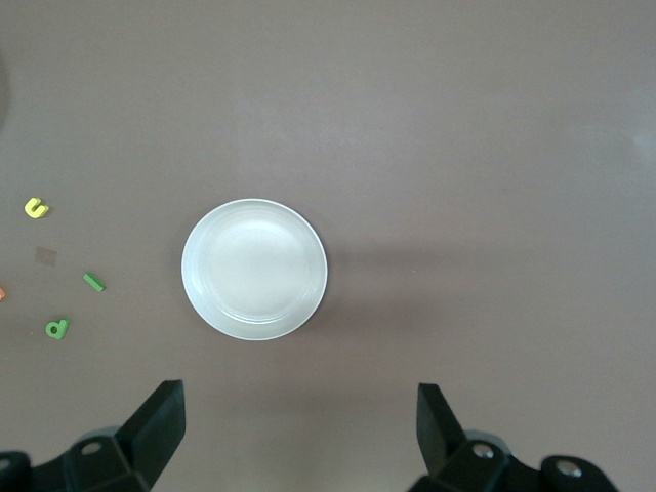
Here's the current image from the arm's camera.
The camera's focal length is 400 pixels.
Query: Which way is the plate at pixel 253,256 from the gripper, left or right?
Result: left
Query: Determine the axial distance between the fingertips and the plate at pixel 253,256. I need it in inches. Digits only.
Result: 15.7
